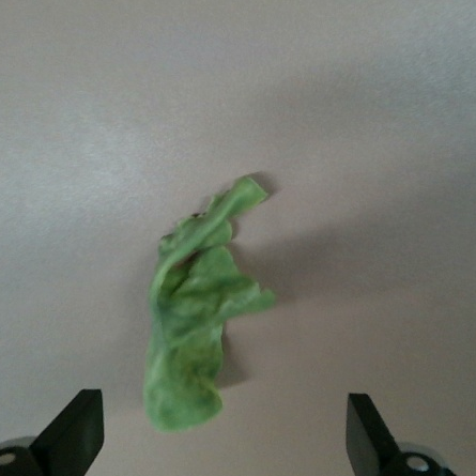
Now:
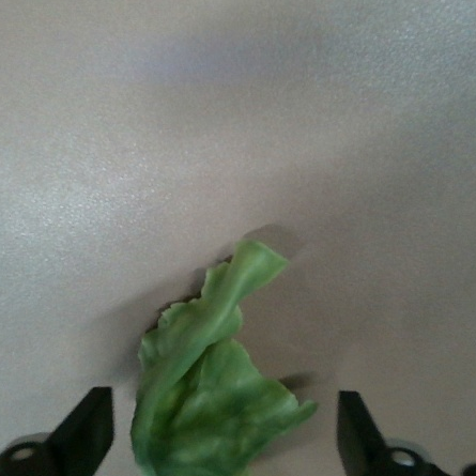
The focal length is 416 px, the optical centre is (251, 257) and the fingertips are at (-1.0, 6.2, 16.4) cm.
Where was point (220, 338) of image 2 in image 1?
[214, 243]
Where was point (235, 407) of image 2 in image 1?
[217, 287]
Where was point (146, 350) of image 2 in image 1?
[162, 246]
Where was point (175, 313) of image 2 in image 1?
[185, 222]
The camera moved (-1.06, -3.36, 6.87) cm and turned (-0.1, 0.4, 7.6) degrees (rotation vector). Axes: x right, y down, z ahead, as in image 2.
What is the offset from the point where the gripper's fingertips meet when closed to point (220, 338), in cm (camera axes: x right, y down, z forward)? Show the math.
Same point in image 1: (214, 243)
Lens distortion: small
With the camera's turn undone = (214, 243) rotated by (0.1, -0.4, -7.6) degrees = (210, 247)
Parallax in y = 247 − 338 = -91 px
Pixels from centre = 247 − 257 = -10 px
Depth = (focal length × move down − pixels from centre × move ahead) / parallax = (416 × (-3.36) − (-10) × 6.87) / (-91) = (-1397.76 − (-68.7)) / (-91) = -1329.06 / (-91) = 14.6 cm
Right of the camera = (x − centre x) × depth / focal length = (220 − 251) × 14.6 / 416 = -1.1 cm
Down from the camera = (y − centre y) × depth / focal length = (338 − 257) × 14.6 / 416 = 2.8 cm
From the fingertips = (right, down, depth) − fingertips = (-1.1, 2.8, 14.6) − (-1.0, 6.2, 16.4) = (-0.1, -3.4, -1.8) cm
If I closed now, would that point be between the fingertips? no
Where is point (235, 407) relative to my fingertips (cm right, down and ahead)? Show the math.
Same point in image 1: (217, 287)
Lens distortion: small
With the camera's turn undone = (217, 287) rotated by (0.1, -0.4, -7.6) degrees = (218, 291)
Parallax in y = 291 − 407 = -116 px
Pixels from centre = 291 − 257 = 34 px
Depth = (focal length × move down − pixels from centre × move ahead) / parallax = (416 × (-3.36) − 34 × 6.87) / (-116) = (-1397.76 − 233.58) / (-116) = -1631.34 / (-116) = 14.1 cm
Right of the camera = (x − centre x) × depth / focal length = (235 − 251) × 14.1 / 416 = -0.5 cm
Down from the camera = (y − centre y) × depth / focal length = (407 − 257) × 14.1 / 416 = 5.1 cm
From the fingertips = (right, down, depth) − fingertips = (-0.5, 5.1, 14.1) − (-1.0, 6.2, 16.4) = (0.5, -1.1, -2.3) cm
If I closed now, would that point be between the fingertips? maybe
